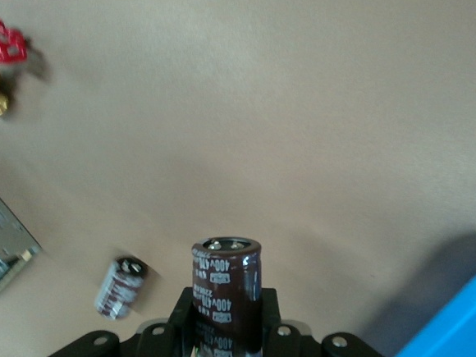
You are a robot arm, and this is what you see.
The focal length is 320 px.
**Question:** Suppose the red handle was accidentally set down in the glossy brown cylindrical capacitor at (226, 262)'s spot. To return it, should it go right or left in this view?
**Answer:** left

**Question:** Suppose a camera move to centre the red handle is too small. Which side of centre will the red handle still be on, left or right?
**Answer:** left

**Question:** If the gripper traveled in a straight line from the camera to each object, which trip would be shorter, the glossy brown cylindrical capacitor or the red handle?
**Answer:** the glossy brown cylindrical capacitor

